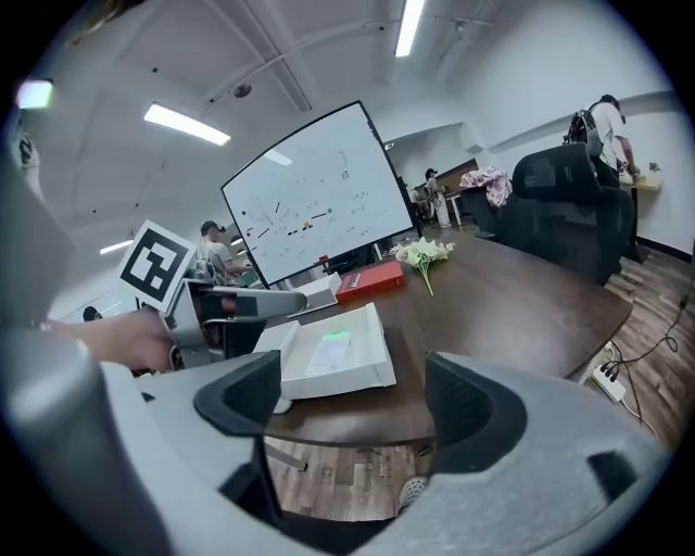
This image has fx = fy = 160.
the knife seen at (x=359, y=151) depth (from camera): not found
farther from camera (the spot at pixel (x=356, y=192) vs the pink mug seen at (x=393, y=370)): no pink mug in view
pixel of the package: (x=326, y=349)
